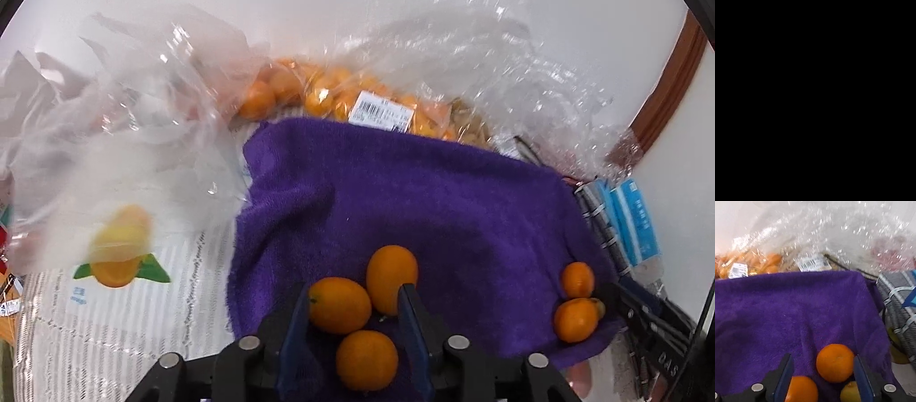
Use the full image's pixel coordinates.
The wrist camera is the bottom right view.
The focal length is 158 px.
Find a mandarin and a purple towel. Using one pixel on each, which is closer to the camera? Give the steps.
Mandarin: at (835, 363), depth ≈ 14.7 cm
Purple towel: at (779, 307), depth ≈ 23.5 cm
Compare the depths: 14.7 < 23.5
Closer to the camera: mandarin
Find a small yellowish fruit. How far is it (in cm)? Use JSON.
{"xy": [850, 395], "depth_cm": 13.1}
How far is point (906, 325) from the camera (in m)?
0.164
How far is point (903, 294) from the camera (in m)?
0.171
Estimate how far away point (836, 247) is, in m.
0.264
